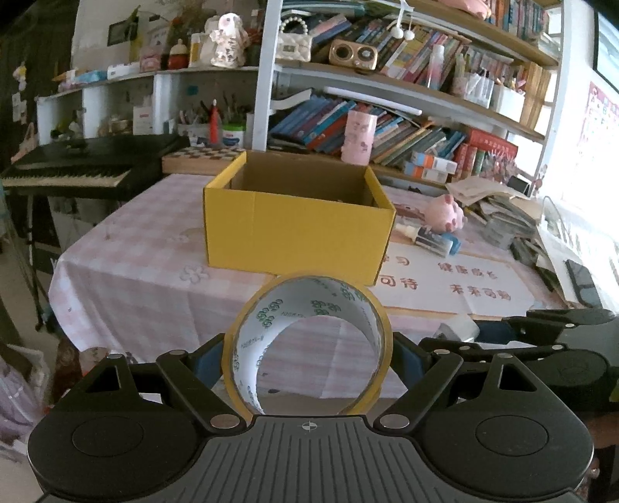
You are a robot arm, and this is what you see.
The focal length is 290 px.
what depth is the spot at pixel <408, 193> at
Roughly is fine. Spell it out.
eight hundred eighteen millimetres
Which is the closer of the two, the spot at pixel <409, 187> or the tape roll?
the tape roll
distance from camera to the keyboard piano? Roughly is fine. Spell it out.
six hundred sixty-two millimetres
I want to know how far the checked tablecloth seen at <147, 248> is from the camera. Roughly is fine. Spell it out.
four hundred eight millimetres
